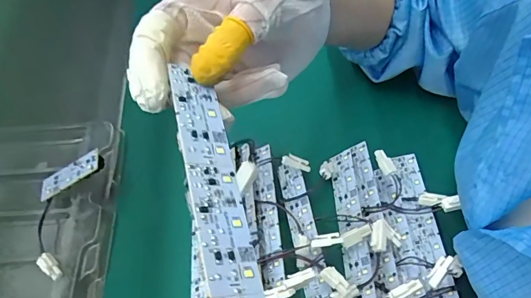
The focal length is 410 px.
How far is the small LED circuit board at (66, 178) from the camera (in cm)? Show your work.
Opposite edges: (40, 192), (100, 158)
Real span ~ 6.1 cm
Span in pixels = sqrt((100 - 40)**2 + (192 - 158)**2) = 69 px
Distance = focal length * real span / span in pixels = 410 * 6.1 / 69 = 36.2 cm
